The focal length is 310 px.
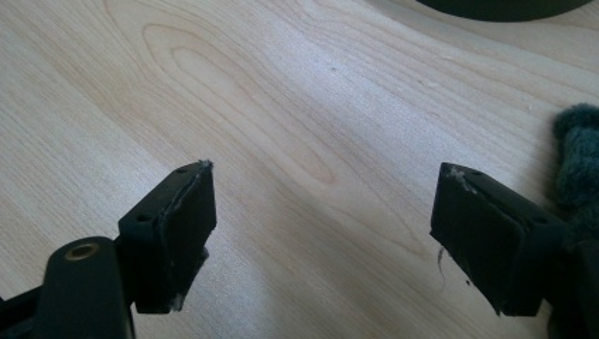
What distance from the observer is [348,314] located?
0.126 m

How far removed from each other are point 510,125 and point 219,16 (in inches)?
5.80

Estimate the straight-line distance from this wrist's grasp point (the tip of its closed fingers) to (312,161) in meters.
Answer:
0.028

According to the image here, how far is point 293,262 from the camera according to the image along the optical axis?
0.430 feet

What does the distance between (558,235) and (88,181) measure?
0.174 meters

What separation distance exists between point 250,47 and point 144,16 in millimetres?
61

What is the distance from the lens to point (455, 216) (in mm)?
85

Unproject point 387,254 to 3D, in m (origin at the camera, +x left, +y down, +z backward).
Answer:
(-0.037, 0.036, -0.129)

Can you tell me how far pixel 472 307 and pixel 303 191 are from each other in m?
0.083

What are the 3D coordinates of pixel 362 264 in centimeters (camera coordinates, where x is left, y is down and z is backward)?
(-2.7, 4.0, -12.9)

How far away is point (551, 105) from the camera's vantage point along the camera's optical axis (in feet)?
0.441

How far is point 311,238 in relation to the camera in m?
0.133

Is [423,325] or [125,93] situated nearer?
[423,325]

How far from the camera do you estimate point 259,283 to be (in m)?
0.131

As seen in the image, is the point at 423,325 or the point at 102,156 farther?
the point at 102,156

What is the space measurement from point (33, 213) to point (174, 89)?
8.8 cm

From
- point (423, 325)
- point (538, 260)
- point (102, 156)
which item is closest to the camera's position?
point (538, 260)

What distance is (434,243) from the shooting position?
128mm

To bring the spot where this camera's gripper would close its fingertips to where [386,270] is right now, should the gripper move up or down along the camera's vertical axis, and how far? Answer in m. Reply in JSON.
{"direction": "down", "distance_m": 0.036}

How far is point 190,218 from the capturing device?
80 millimetres

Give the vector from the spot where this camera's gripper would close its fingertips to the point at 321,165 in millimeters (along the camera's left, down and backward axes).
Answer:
(-1, -8, -25)

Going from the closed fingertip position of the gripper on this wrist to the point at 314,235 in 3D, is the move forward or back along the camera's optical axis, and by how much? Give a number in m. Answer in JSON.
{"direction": "forward", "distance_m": 0.020}

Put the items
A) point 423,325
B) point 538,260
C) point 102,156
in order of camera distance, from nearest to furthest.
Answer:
point 538,260 < point 423,325 < point 102,156

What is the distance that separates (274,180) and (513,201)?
0.091m

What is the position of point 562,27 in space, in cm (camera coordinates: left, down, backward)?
(-12.1, -6.5, -14.0)

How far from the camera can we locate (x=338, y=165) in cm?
13.7
